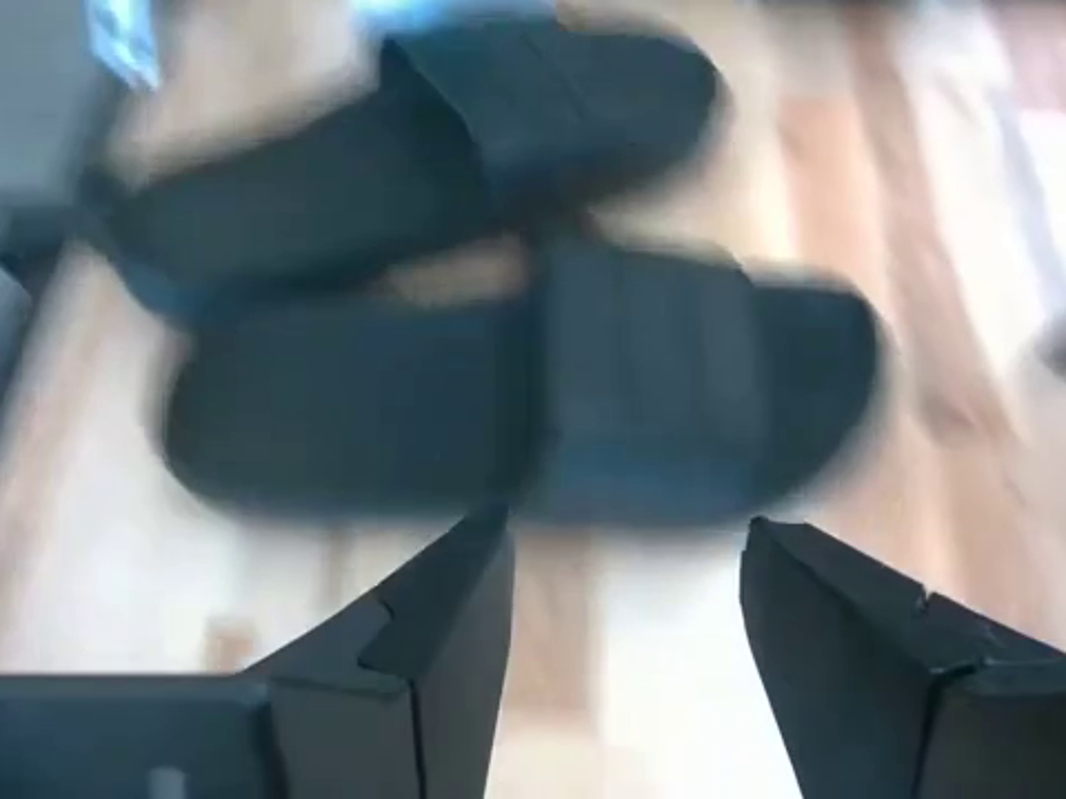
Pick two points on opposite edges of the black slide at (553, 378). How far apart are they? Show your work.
Physical span ≈ 25.3 cm
Edges: (182, 368), (872, 388)
Span in the image = √((872 − 182)² + (388 − 368)²) = 690 px
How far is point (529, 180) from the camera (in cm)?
28.6
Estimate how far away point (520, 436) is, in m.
0.256
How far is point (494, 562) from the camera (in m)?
0.085
